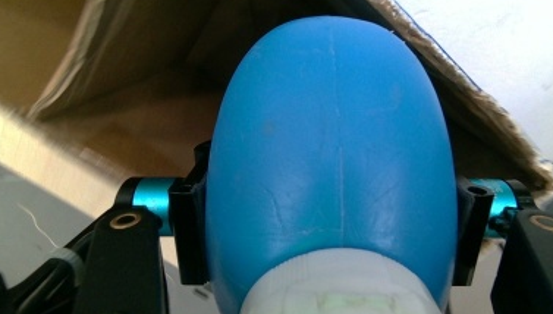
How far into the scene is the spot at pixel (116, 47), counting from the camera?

4.4 in

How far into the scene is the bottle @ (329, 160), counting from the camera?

2.7 in

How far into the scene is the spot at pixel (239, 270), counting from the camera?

2.7 in

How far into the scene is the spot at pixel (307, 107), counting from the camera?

2.8 in

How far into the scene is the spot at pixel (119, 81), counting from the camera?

5.3 in

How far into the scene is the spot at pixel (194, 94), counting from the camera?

8.1 in

